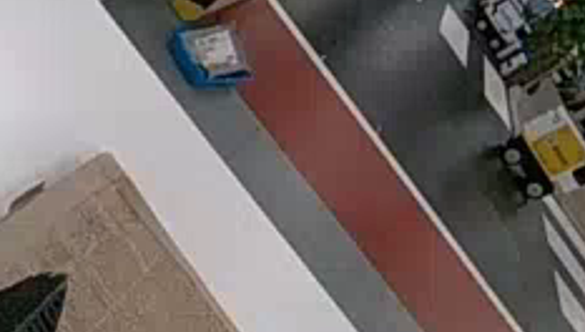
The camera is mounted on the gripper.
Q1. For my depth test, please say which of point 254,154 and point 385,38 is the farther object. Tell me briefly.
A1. Point 385,38, it's more distant.

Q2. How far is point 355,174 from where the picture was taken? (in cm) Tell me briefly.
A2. It's 257cm away.

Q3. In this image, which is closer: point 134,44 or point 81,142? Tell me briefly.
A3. Point 81,142, it seems.

